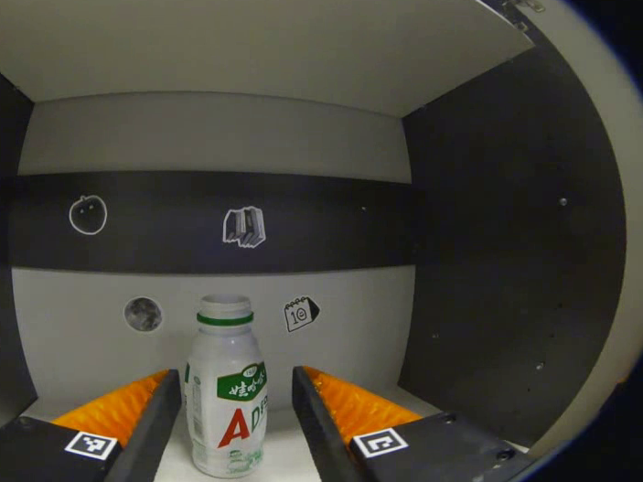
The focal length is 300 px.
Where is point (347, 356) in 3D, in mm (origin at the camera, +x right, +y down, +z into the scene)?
(41, 163, 347)

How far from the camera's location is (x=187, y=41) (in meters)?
0.175

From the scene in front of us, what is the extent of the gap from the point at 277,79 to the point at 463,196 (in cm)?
24.7

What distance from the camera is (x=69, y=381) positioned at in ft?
0.673

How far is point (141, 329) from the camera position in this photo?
245 mm

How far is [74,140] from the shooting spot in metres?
0.210

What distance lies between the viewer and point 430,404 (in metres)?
0.316

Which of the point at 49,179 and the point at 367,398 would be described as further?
the point at 49,179

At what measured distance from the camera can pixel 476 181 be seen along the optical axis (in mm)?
280

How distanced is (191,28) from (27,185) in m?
0.251

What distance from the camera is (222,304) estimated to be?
0.171 metres

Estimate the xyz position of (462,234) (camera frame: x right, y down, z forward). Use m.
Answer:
(0.163, -0.007, 0.307)

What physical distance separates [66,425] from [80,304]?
0.221 meters

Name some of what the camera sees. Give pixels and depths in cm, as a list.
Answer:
- white bottle [227, 397]: 16.3 cm

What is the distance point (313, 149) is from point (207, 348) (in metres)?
0.262

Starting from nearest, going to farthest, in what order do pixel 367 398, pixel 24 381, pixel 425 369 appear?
pixel 367 398
pixel 24 381
pixel 425 369

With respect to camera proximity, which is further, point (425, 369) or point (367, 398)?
point (425, 369)

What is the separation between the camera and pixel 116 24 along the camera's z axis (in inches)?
4.84
